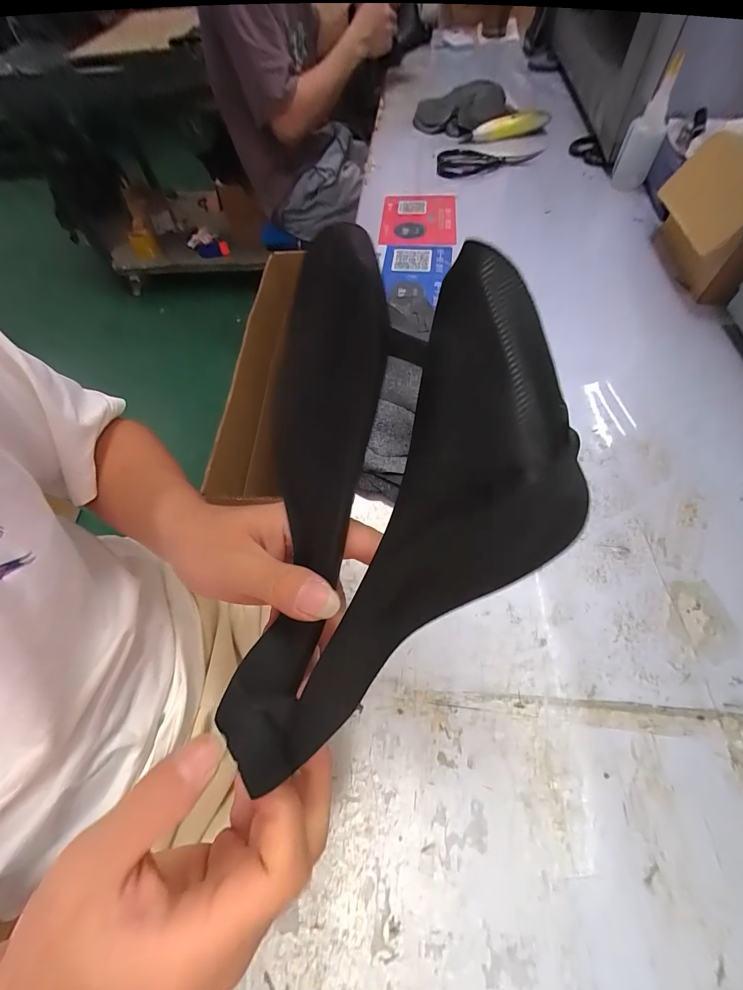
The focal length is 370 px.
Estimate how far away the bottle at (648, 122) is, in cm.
54.9
